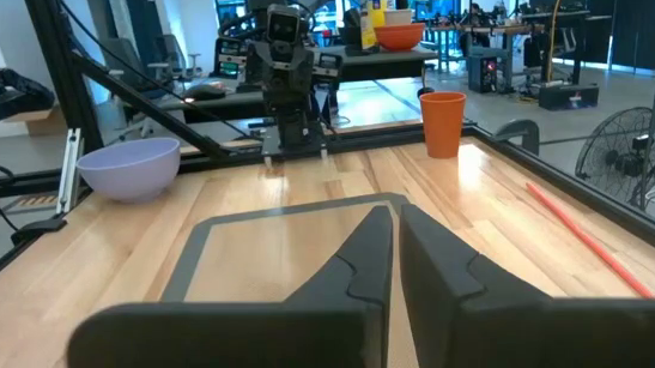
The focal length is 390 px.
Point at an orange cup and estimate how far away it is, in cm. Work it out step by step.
Pixel: (442, 124)
Endpoints: (441, 91), (441, 158)
Size in pixels = 158 − 91 = 67 px
Actual size ≈ 12.6 cm
Depth = focal length × actual size / size in pixels = 390 × 12.6 / 67 = 73.3 cm
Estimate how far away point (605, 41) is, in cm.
521.4
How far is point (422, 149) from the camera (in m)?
0.756
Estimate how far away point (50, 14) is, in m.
0.619
